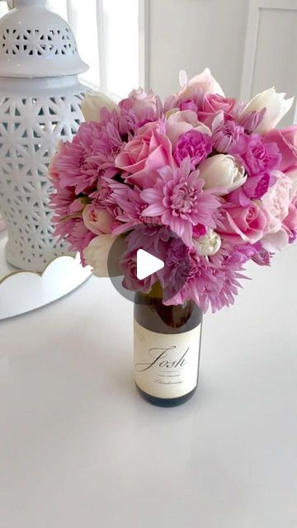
Estimate depth: the wine bottle at <166, 349>. No need to be exact.
Answer:
Approximately 0.90 m.
How wide is the pink dahlia at <181, 200> from the gripper's point of view? No need to be exact.
Answer:
I'd put it at 0.08 m.
0.17 m of clearance, enough for the wine bottle at <166, 349>? Answer yes or no.
Answer:
yes
What's the minimum gripper opening that fits around the white tulip at <271, 107>? No need to be exact.
Answer:
I'd estimate 0.04 m.
